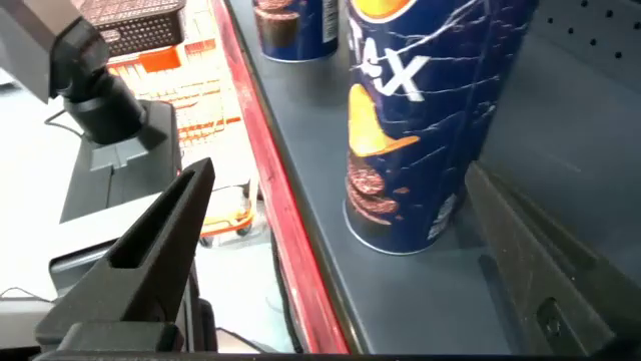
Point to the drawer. I can't tell, because I don't see any drawer.
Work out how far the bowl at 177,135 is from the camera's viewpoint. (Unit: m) I don't see a bowl.
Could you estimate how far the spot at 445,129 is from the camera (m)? 0.124 metres
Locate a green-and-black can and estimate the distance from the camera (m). I can't find the green-and-black can in this picture.
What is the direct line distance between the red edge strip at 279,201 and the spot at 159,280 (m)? 0.162 metres
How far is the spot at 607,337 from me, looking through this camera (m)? 0.063 metres
